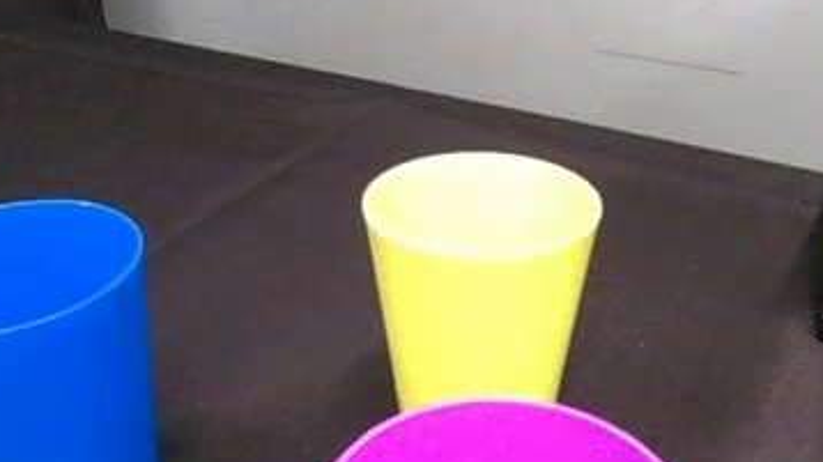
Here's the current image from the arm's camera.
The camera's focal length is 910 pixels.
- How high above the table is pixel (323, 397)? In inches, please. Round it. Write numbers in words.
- Zero inches
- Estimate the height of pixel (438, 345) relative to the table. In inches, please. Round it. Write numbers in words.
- Two inches
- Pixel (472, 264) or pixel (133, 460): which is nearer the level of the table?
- Pixel (133, 460)
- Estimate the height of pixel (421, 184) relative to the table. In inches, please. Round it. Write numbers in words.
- Three inches
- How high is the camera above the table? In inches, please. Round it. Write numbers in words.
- Eight inches
